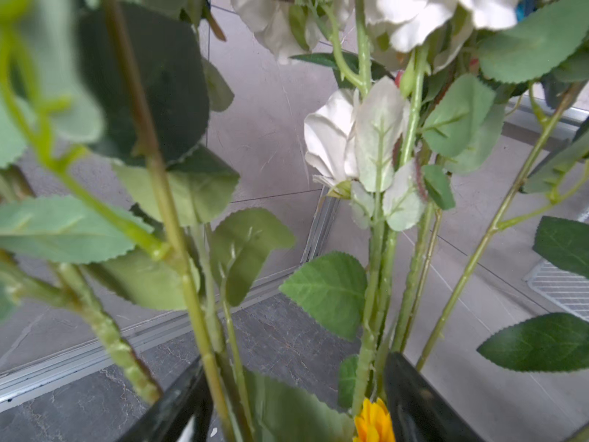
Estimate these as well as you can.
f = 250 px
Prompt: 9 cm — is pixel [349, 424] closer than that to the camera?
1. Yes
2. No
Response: 2. No

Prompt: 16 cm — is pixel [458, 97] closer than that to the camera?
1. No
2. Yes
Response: 2. Yes

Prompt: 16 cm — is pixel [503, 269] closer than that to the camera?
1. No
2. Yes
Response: 1. No

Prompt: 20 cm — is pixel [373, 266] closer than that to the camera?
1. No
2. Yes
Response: 2. Yes

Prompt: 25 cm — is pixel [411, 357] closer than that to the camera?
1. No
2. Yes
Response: 1. No

